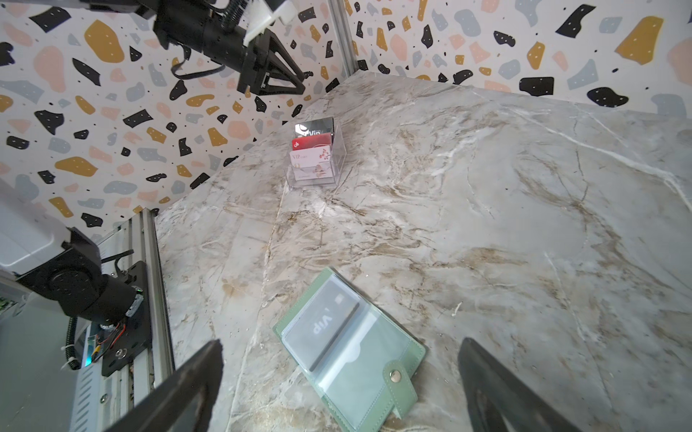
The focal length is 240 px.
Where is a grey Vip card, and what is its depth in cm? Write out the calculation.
Pixel: (320, 323)
Endpoints: (301, 312), (336, 337)
Apparent size = sqrt((336 - 301)^2 + (337 - 312)^2) = 43 px
Real size: about 5.3 cm
Distance = focal length * real size / apparent size = 240 * 5.3 / 43 = 29.6 cm
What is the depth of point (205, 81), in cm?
60.7
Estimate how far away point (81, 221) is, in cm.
58.3
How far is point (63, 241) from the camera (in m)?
0.32
